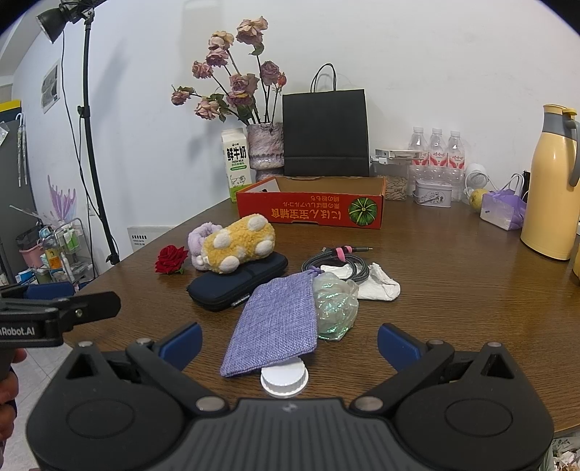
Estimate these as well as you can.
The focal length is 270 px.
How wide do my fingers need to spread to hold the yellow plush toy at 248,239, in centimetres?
Around 5.1 cm.
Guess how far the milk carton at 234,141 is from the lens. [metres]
Around 0.750 m.
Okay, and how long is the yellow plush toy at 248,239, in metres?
Around 0.099 m.
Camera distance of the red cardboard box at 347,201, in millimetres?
Around 518 mm.
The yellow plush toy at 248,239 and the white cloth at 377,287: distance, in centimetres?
Around 17.0 cm.
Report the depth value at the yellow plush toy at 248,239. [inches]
Around 13.2 in.
